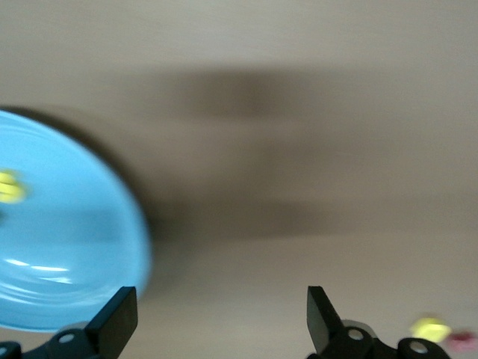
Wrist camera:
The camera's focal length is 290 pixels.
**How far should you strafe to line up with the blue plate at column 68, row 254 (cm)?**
13.6 to the left

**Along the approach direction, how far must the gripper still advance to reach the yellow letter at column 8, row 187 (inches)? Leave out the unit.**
2.2

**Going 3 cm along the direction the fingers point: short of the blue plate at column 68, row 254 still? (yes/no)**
Yes.

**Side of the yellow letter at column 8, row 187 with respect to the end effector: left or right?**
left

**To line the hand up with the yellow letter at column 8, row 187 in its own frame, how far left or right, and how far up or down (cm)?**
16.4 to the left / 5.4 up

